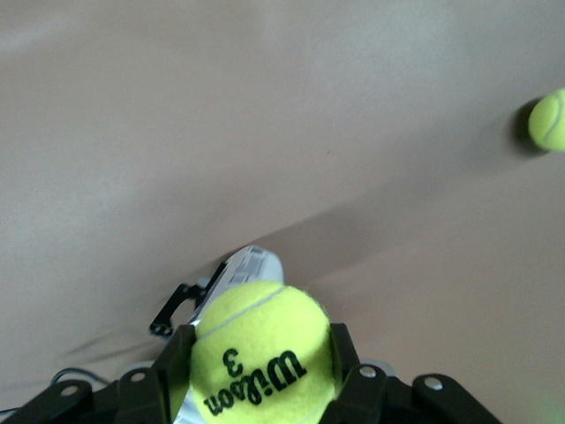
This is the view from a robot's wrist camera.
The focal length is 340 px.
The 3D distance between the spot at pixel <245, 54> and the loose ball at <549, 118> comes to 34 cm.
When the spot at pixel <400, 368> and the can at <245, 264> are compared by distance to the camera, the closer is the can at <245, 264>.
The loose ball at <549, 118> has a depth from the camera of 36 cm.
